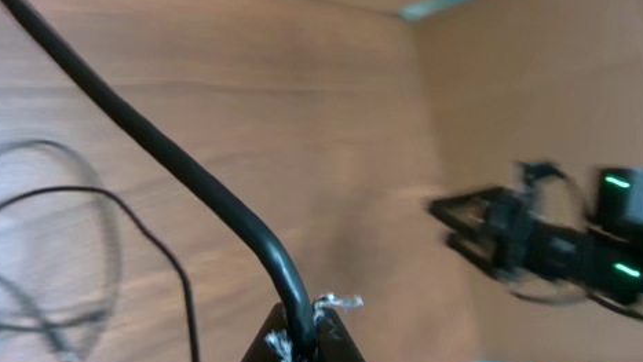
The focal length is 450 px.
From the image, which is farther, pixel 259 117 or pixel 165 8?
pixel 259 117

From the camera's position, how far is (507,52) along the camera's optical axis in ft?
3.026

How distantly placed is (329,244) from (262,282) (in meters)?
0.151

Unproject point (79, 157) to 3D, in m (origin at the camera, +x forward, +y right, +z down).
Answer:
(0.455, -0.251, -0.024)

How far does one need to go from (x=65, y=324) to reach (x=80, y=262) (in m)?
0.059

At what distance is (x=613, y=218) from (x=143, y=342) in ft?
1.628

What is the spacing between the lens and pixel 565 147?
875mm

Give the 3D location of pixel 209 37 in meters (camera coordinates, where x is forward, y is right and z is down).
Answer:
(0.607, -0.154, -0.197)

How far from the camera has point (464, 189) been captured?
3.323ft

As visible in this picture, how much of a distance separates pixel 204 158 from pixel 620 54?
2.452ft

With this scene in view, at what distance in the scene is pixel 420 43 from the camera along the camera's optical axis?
40.94 inches

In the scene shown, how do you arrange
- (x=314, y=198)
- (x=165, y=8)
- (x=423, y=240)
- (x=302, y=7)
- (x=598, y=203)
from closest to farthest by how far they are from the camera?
(x=598, y=203)
(x=165, y=8)
(x=314, y=198)
(x=302, y=7)
(x=423, y=240)

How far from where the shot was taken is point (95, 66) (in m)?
0.482

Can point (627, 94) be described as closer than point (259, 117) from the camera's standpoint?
No

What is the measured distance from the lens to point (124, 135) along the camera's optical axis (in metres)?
0.494

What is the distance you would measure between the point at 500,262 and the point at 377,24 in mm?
626

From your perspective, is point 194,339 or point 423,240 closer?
point 194,339

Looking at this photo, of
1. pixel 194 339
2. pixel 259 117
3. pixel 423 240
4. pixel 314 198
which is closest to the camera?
pixel 194 339

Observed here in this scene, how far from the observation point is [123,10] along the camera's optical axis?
516 millimetres

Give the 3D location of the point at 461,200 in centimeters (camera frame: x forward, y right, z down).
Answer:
(49.3, 15.3, 2.1)

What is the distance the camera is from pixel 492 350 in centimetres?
103.6

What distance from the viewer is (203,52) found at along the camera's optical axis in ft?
1.950

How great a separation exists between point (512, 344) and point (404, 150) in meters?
0.499
